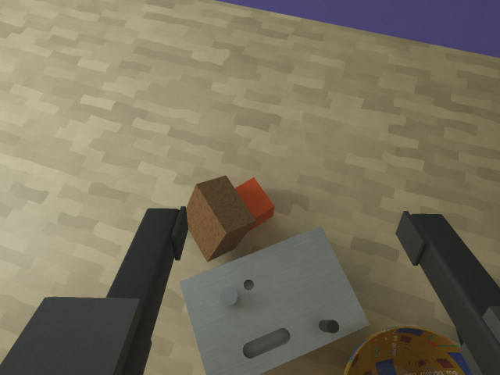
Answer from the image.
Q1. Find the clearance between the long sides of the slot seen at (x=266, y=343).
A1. 1.6 centimetres

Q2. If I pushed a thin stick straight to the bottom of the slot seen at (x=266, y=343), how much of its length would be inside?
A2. 2.4 centimetres

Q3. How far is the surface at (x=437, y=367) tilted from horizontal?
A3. 54°

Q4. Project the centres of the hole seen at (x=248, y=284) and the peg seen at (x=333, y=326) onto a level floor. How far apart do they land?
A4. 9.5 centimetres

